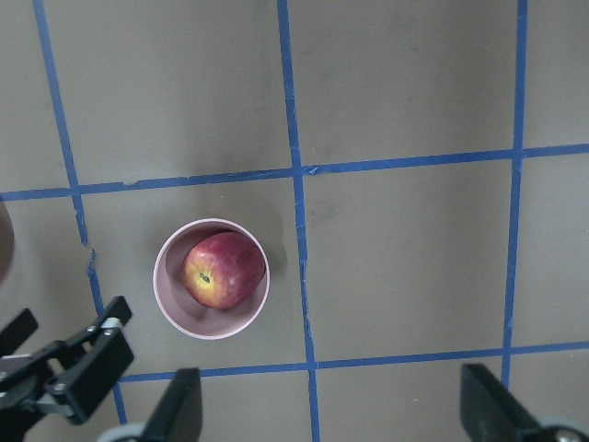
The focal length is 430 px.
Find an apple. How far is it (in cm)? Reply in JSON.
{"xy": [224, 267], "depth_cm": 42.7}
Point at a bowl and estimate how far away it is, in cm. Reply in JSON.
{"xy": [199, 321], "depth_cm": 47.0}
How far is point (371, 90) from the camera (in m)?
0.439
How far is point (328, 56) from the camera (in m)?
0.431
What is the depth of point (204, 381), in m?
0.528
